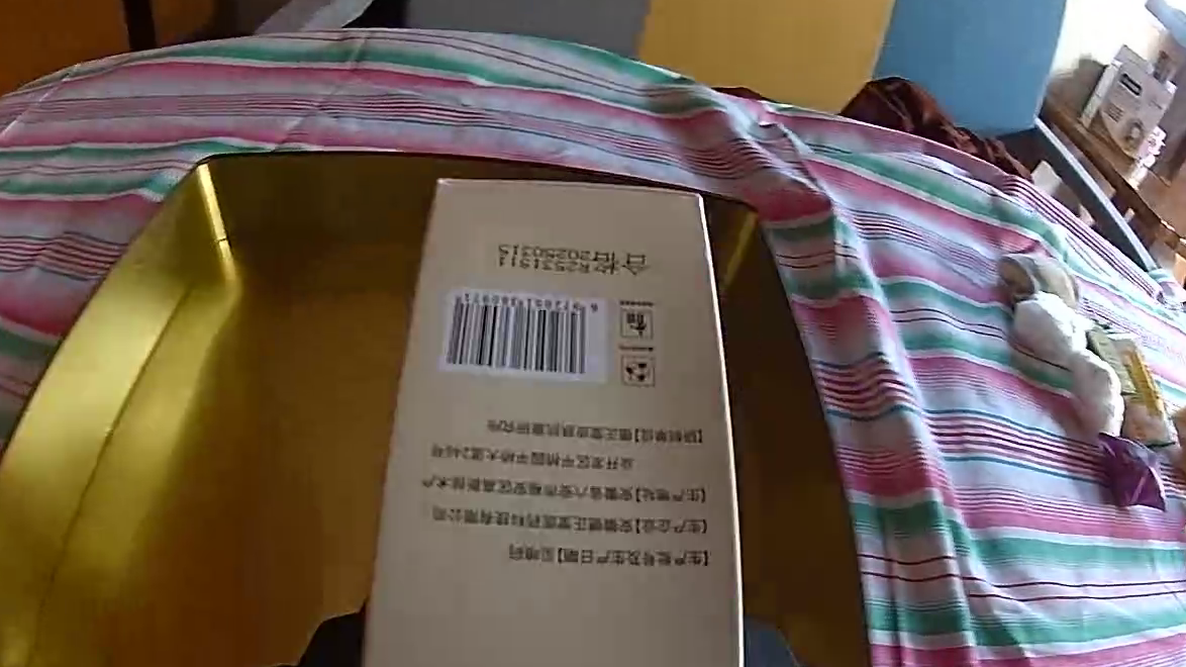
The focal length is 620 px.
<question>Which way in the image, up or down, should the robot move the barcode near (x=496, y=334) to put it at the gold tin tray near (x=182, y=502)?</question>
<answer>down</answer>
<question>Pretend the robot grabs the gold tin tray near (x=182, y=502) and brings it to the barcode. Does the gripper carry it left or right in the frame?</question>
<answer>right</answer>
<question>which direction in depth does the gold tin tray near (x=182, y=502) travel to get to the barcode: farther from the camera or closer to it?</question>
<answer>closer</answer>
